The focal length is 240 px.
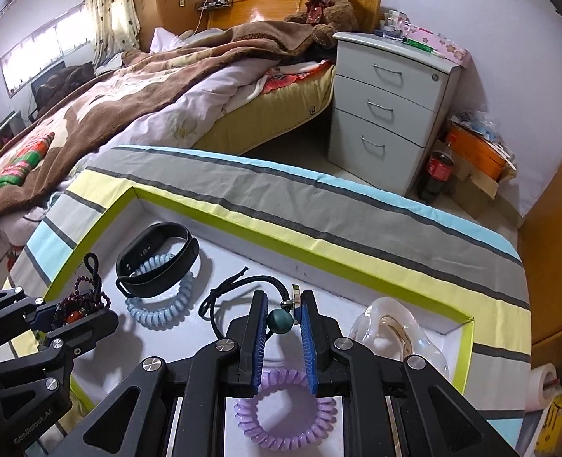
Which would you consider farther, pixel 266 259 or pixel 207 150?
pixel 207 150

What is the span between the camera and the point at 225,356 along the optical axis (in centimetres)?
7.1

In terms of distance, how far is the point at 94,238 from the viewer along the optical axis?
0.154m

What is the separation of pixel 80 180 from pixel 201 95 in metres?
0.368

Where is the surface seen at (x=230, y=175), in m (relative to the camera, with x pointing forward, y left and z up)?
(0.226, 0.049, 0.052)

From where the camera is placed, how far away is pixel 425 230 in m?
0.182

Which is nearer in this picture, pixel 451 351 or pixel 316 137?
pixel 451 351

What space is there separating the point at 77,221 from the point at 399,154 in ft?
2.946

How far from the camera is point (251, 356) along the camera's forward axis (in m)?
0.073

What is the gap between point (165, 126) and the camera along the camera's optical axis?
0.455 meters

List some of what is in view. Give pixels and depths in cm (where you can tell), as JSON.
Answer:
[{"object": "window", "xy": [46, 51]}, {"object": "white tray", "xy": [322, 285], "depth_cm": 15.0}]

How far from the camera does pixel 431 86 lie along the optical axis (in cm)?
51.0

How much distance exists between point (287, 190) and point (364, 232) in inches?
3.01

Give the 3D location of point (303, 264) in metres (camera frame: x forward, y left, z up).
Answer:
(0.145, -0.014, -0.022)

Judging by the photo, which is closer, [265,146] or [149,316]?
[149,316]

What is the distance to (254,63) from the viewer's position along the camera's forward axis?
2.075 ft

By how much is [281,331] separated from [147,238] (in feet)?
0.390

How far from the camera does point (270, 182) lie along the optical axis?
21.8cm
